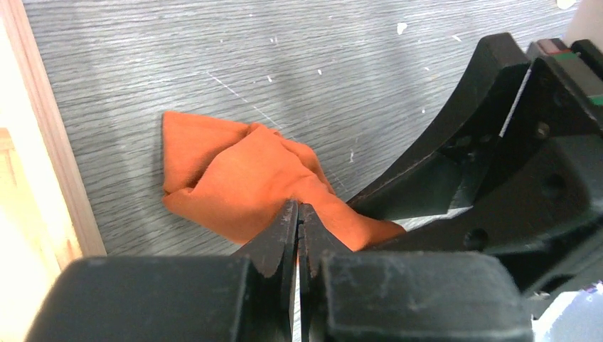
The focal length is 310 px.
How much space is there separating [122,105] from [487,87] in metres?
0.153

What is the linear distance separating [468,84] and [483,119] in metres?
0.016

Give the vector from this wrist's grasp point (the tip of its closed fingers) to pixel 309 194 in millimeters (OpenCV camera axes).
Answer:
(7, -7, 4)

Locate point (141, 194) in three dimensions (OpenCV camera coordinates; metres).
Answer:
(-0.074, 0.010, 0.142)

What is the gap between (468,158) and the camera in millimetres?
145

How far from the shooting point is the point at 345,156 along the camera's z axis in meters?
0.199

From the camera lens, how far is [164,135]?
0.464 feet

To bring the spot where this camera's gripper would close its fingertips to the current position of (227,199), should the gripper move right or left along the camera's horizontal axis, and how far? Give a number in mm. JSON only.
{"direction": "left", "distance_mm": 30}

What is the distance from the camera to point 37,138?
8.5 cm

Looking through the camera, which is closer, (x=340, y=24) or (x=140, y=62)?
(x=140, y=62)

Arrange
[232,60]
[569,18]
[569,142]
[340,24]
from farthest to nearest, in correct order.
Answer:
[569,18]
[340,24]
[232,60]
[569,142]

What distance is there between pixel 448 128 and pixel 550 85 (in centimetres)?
3.9

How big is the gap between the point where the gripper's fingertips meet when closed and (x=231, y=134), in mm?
49

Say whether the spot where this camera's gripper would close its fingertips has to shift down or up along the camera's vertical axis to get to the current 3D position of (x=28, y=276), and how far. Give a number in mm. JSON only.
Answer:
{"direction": "down", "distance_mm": 23}

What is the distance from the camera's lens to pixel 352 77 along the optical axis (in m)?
0.202

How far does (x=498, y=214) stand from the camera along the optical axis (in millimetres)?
102

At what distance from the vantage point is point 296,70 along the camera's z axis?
0.595ft

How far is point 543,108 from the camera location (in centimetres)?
10.6

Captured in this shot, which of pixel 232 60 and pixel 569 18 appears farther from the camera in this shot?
pixel 569 18

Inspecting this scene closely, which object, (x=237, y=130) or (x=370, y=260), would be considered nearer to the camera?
(x=370, y=260)

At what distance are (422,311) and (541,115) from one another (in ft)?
0.365

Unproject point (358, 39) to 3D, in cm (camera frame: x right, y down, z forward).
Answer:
(3.8, -8.9, 20.4)

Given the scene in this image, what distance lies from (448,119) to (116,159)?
0.491 ft

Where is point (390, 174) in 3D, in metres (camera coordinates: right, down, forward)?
(0.046, 0.001, 0.158)

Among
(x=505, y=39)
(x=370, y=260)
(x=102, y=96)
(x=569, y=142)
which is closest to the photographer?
(x=370, y=260)

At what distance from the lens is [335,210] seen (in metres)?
0.155
